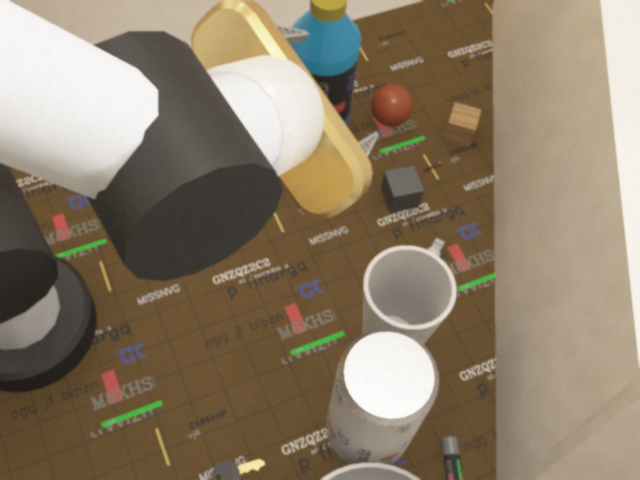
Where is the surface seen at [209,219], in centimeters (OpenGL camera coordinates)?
(-5.2, 1.0, -36.8)

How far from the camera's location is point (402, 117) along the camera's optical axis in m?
0.73

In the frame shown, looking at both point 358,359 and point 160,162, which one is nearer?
point 160,162

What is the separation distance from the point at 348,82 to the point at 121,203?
386 mm

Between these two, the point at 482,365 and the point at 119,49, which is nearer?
the point at 119,49

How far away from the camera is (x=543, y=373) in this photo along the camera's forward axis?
0.51m

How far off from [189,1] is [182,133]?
1905 mm

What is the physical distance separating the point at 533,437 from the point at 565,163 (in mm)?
183

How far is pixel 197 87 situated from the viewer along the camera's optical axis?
36.8 centimetres

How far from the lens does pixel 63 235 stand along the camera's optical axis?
67.8 cm

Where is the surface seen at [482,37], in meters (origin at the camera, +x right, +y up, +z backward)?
(0.171, 0.213, -0.825)

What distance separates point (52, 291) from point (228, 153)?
30.1 cm

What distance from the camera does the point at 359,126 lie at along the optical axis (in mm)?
757

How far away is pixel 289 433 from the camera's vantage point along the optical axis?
0.60 m

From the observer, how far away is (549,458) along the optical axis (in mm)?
491

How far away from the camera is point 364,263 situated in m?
0.68

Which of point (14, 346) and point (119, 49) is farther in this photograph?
point (14, 346)
